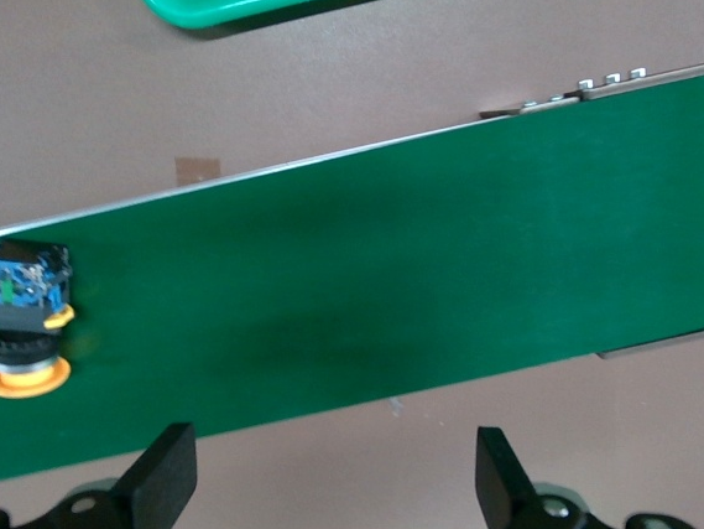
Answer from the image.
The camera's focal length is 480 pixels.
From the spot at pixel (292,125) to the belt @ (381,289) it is 12.5 cm.
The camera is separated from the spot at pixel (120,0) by 28.9 cm.
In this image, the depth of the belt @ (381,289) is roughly 27.1 cm.
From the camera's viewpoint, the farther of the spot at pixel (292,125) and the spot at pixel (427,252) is the spot at pixel (292,125).
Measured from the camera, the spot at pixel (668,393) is 37.7 cm away.
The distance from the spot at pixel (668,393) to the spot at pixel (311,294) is 31.3 cm.
